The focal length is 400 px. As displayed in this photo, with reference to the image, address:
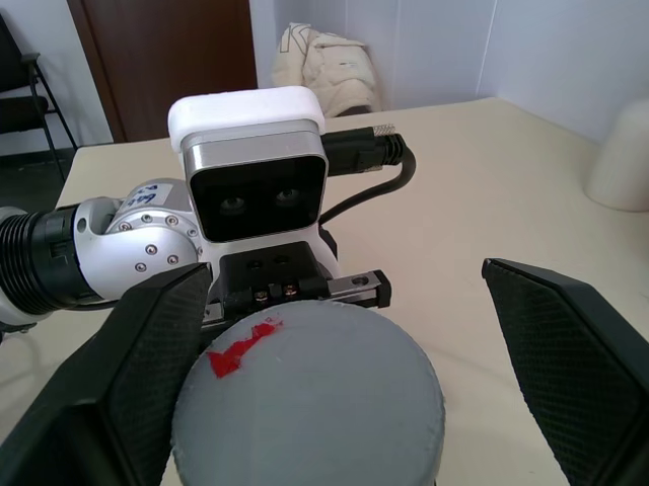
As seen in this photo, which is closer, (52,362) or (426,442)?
(426,442)

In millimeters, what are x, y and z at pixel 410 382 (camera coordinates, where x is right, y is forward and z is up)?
(18, 75, -27)

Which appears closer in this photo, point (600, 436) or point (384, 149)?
point (600, 436)

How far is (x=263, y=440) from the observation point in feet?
0.222

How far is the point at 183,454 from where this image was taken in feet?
0.228

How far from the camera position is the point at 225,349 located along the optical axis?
8.4 centimetres

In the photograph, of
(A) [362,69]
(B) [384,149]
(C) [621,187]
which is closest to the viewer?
(B) [384,149]

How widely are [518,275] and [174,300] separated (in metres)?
0.072

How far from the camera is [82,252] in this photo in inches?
8.31

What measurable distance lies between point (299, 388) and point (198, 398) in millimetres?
19

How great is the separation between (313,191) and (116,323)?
0.290 feet

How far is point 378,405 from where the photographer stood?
7.2cm

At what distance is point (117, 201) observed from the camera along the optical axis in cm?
24.6

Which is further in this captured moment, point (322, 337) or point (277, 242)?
point (277, 242)

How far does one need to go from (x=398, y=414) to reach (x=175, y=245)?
16.9 cm

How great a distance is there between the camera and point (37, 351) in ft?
1.047

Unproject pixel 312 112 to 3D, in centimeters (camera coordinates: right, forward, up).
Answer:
(-0.2, 13.0, 4.2)

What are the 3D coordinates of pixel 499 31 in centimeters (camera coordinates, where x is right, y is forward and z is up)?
(36.1, 77.9, 41.4)

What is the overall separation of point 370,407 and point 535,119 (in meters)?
0.814

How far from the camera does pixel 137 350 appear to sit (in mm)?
61

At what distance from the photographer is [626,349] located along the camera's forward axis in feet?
0.197

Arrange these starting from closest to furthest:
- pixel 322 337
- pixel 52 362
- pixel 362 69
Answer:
1. pixel 322 337
2. pixel 52 362
3. pixel 362 69

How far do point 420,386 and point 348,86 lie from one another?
45.80 inches
